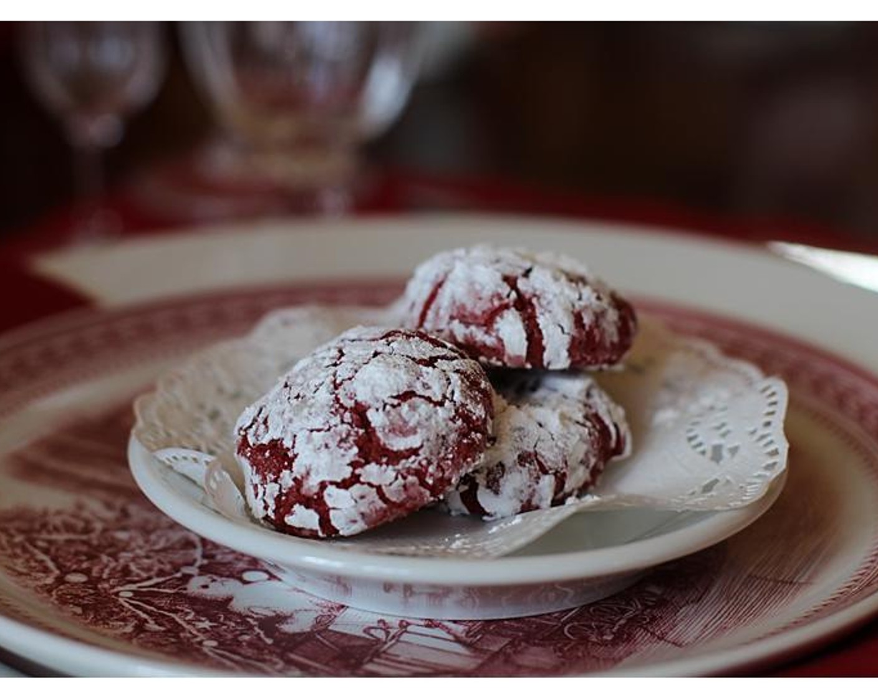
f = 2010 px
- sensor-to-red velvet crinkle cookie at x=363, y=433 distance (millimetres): 417
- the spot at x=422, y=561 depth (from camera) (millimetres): 399
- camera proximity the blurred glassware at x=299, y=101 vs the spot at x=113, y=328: spot at x=113, y=328
